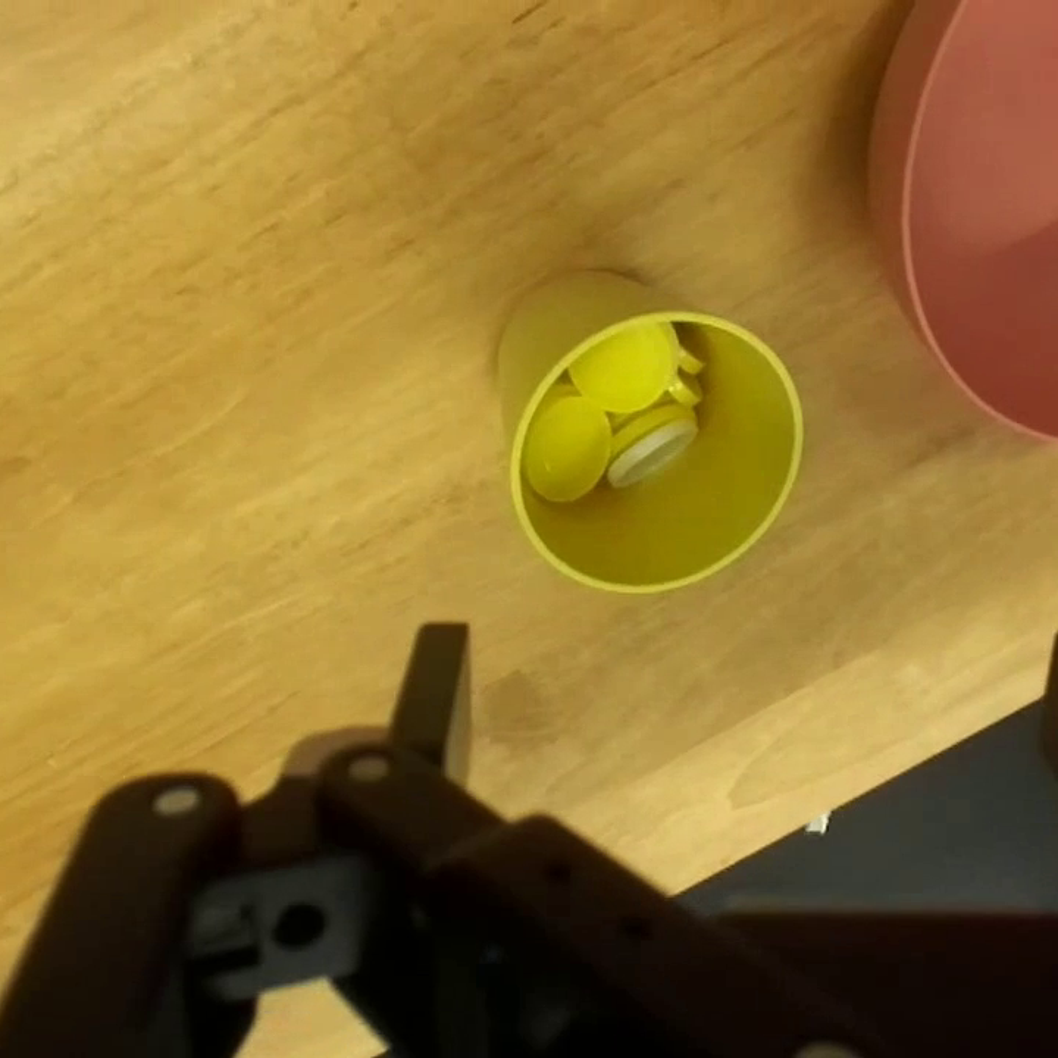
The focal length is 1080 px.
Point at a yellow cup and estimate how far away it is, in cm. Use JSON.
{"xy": [654, 534], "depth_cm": 30.6}
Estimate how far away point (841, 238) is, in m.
0.346
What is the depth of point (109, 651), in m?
0.361
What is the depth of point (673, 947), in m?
0.081
